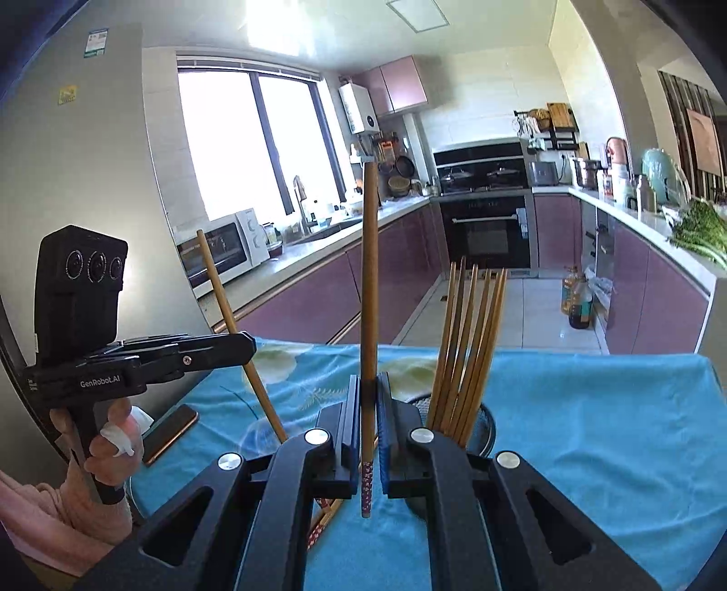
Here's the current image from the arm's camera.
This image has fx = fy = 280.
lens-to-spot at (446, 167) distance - 230 centimeters
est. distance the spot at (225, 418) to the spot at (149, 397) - 24 centimeters
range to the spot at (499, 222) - 202 centimeters
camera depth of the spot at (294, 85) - 172 centimeters
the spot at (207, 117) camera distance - 116 centimeters
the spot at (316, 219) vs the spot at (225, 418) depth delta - 134 centimeters
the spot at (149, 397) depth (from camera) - 45 centimeters
